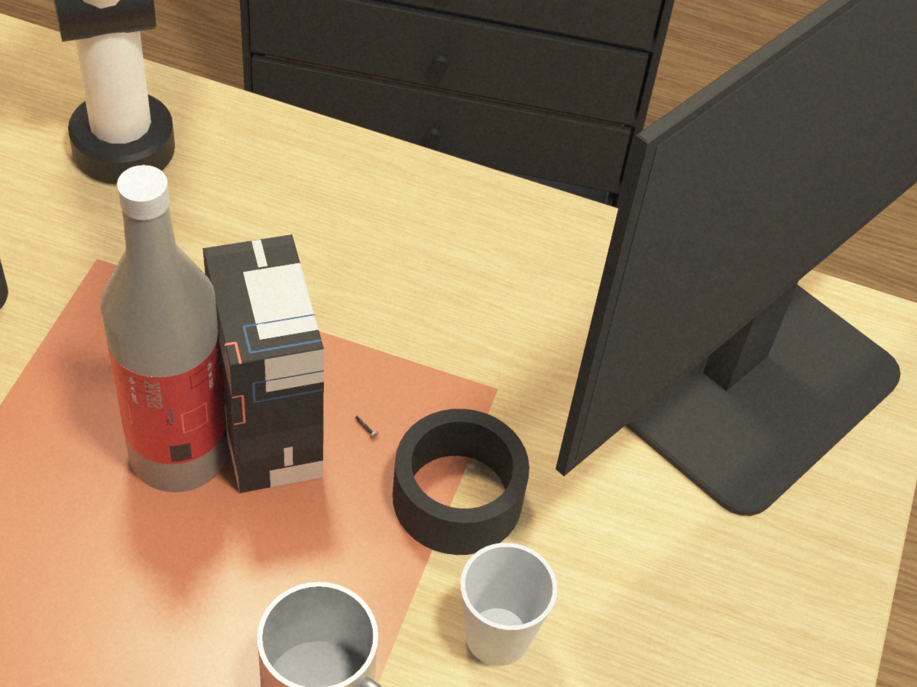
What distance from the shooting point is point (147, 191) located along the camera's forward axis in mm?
906

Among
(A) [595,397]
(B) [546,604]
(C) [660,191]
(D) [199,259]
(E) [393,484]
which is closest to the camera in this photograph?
(C) [660,191]

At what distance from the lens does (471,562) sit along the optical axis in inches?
40.23

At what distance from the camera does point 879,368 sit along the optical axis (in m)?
1.238

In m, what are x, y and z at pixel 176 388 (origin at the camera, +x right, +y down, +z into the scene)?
(-0.193, 0.031, 1.021)

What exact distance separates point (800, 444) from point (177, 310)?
0.514 metres

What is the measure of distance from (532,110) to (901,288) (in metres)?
0.714

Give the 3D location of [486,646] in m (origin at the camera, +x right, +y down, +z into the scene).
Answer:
(0.019, 0.210, 1.032)

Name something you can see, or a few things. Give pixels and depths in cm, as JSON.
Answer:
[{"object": "monitor", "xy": [743, 255], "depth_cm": 97.9}, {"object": "box", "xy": [268, 362], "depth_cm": 100.7}]

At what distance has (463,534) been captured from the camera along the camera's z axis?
1088 mm

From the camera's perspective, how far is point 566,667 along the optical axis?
3.495ft

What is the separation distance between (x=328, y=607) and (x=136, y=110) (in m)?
0.494

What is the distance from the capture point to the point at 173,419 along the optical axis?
3.441ft

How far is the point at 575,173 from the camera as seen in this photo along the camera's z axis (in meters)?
2.309

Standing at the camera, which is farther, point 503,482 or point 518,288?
point 518,288

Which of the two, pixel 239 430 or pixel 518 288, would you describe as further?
pixel 518 288

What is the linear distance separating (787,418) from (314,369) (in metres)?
0.406

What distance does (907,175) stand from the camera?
45.50 inches
